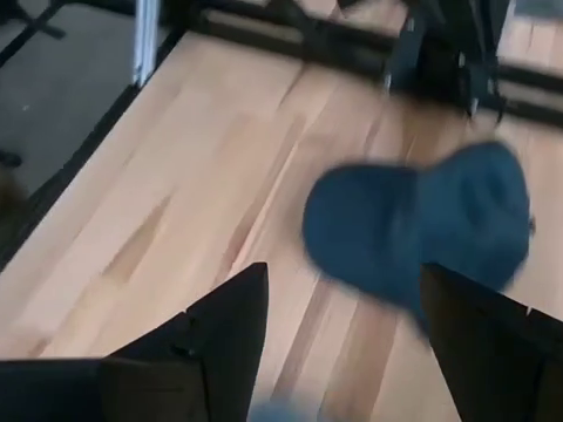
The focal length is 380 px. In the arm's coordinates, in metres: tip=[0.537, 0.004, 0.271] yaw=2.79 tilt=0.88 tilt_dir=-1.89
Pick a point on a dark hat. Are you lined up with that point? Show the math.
Dark hat: at (397, 217)
Going straight down, the gripper lands at: (339, 380)
Offset right in the picture ≈ 0.057 m
Offset up in the picture ≈ 0.130 m
Picture right, in the arm's axes = (cos(yaw), sin(yaw)) = (cos(2.79), sin(2.79)) = (-0.939, 0.344)
Picture up, in the arm's axes = (-sin(yaw), cos(yaw)) = (-0.344, -0.939)
Move = offset right × picture right + offset up × picture up = 0.057 × (-0.939, 0.344) + 0.130 × (-0.344, -0.939) = (-0.098, -0.102) m
Target = tip + move = (0.537, 0.004) + (-0.098, -0.102) = (0.439, -0.098) m
Distance to move = √((-0.098)² + (-0.102)²) = 0.141 m
Lined up (within 0.02 m)? 0.141 ≥ 0.02, so no
